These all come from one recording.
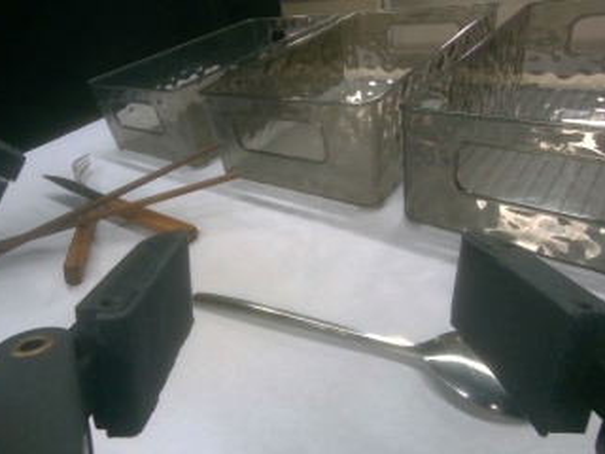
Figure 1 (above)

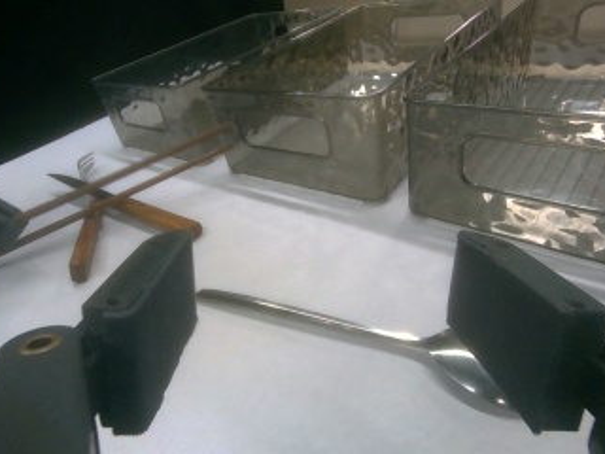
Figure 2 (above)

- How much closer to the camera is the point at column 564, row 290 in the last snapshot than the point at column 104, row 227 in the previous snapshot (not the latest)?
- 248 mm
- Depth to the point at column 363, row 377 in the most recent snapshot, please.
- 182 mm
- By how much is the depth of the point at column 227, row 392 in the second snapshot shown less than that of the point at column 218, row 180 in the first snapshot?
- 156 mm
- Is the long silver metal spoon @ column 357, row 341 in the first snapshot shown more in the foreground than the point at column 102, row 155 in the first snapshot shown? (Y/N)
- Y
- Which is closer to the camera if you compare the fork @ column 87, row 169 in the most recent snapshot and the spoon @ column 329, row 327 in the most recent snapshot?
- the spoon
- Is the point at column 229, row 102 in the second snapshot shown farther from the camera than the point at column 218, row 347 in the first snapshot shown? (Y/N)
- Y
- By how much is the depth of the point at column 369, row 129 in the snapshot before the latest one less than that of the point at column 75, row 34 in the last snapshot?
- 504 mm
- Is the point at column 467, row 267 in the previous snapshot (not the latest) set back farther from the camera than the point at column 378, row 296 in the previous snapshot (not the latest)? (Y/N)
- N
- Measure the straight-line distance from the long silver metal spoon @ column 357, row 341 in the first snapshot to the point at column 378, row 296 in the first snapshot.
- 32 mm
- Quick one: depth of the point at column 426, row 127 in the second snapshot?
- 223 mm
